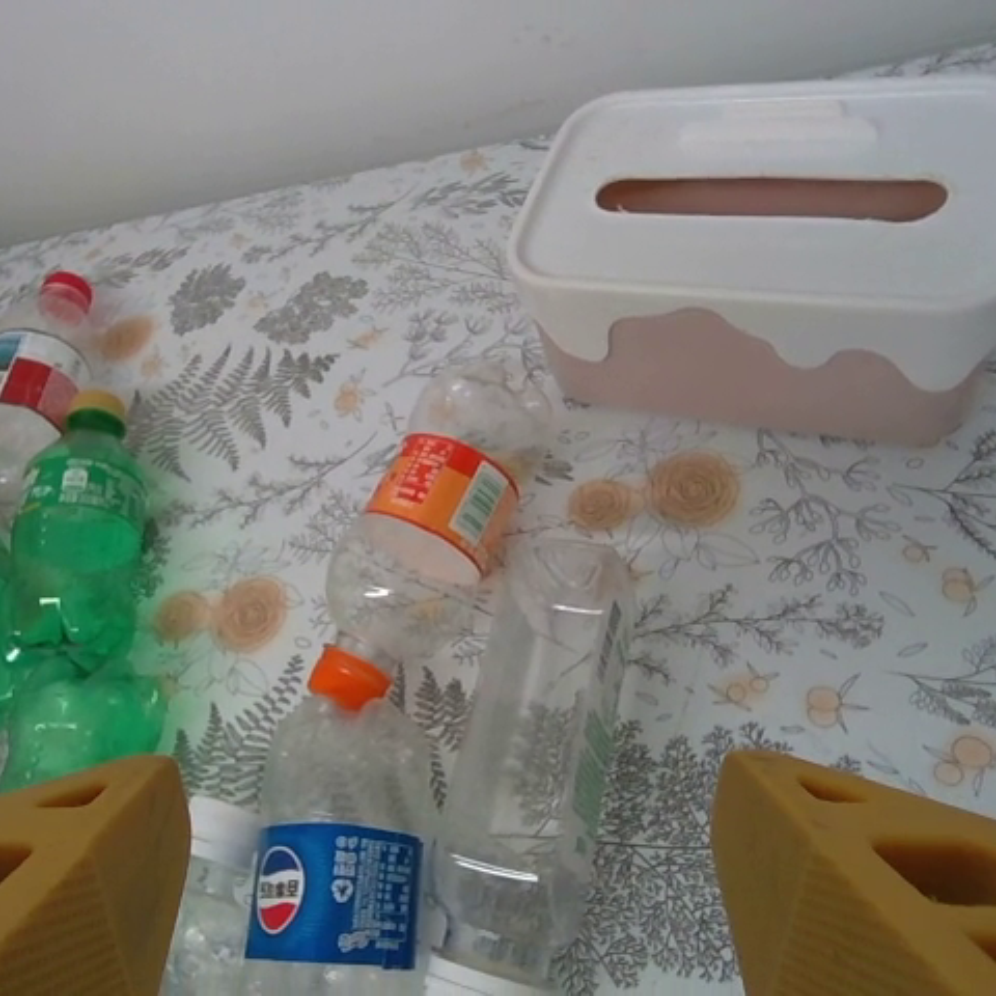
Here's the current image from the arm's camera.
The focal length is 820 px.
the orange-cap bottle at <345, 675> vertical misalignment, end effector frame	12.8 centimetres down
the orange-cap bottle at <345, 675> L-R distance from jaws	3.9 centimetres to the left
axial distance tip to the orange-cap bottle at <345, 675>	18.2 centimetres
